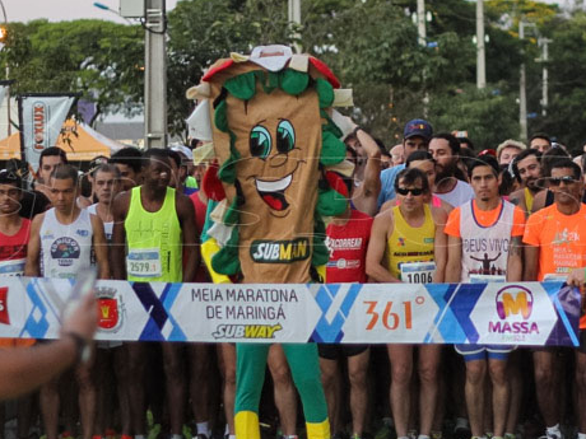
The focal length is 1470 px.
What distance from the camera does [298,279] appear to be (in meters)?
8.96

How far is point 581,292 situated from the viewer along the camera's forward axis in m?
9.00

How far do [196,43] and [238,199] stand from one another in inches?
399

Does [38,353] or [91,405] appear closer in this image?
[38,353]

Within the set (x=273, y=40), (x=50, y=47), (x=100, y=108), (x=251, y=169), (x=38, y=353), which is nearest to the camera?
(x=38, y=353)

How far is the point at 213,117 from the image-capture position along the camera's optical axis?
882 cm

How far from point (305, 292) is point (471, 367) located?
131cm

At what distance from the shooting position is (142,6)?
14169 millimetres

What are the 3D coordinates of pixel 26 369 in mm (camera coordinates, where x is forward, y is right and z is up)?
(3103, -550, -309)

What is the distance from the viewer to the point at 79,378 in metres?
9.93

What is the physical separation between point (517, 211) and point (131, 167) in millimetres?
2610

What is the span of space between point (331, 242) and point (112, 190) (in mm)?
1603

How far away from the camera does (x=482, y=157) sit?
32.3 feet

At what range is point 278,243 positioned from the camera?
8867mm

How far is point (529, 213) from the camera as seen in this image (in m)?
10.3

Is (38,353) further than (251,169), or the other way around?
(251,169)

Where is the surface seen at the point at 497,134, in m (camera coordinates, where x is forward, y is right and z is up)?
(39.92, 5.59, 2.33)

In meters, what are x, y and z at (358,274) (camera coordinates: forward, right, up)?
(9.61, 0.43, -0.36)

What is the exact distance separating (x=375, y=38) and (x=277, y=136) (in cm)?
1251

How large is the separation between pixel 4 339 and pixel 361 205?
2472 mm

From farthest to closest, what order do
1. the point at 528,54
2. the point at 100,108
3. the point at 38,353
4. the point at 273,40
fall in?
the point at 528,54 > the point at 100,108 > the point at 273,40 > the point at 38,353

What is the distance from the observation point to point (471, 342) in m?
9.20
